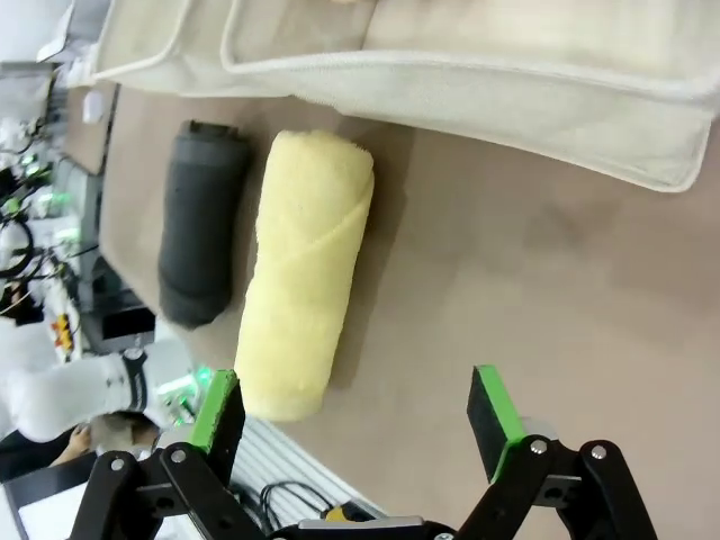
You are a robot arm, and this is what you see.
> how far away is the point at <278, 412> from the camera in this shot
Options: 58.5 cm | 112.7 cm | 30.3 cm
30.3 cm
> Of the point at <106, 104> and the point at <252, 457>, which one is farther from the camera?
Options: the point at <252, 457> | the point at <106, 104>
the point at <106, 104>
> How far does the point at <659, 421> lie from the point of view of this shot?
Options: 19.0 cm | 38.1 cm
19.0 cm
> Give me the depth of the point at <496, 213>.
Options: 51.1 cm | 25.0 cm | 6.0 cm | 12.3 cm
25.0 cm
